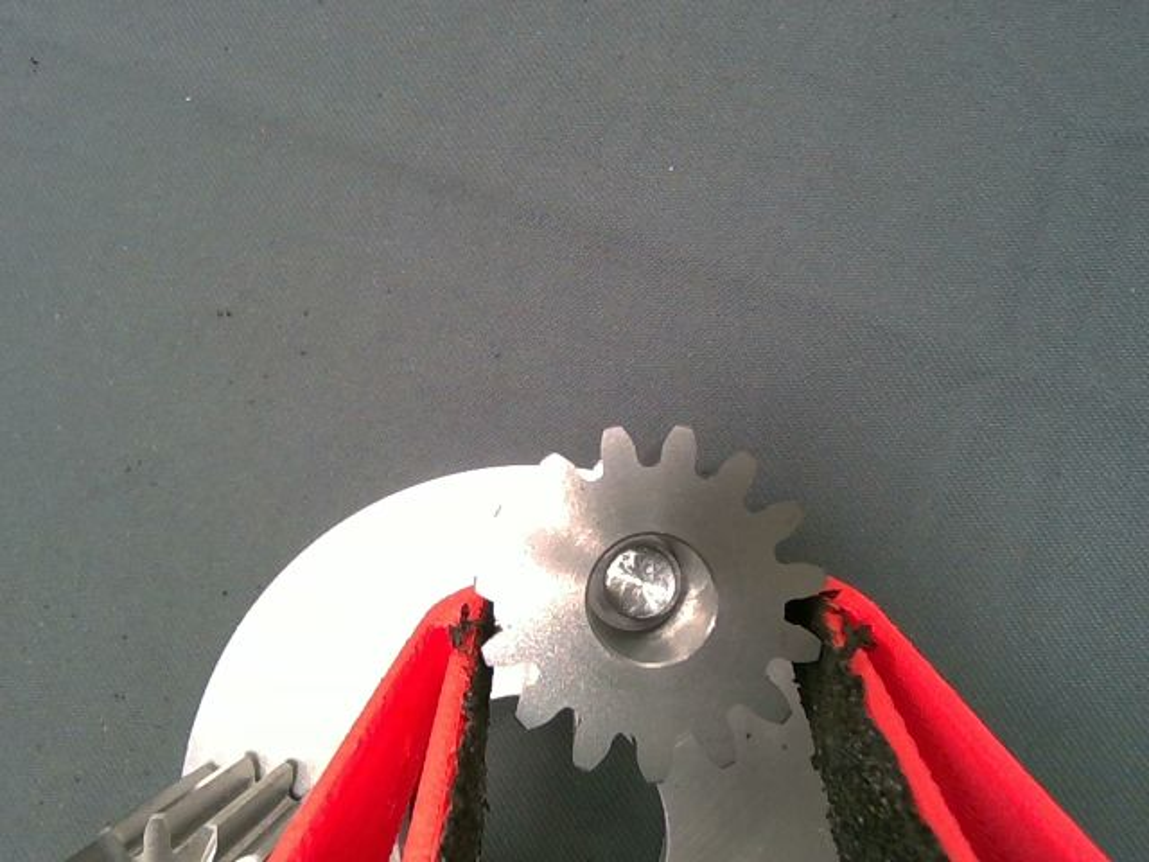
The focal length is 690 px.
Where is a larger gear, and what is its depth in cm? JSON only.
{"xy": [659, 681], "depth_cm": 7.7}
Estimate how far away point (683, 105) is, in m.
0.147
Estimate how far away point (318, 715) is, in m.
0.134
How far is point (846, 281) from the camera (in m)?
0.143
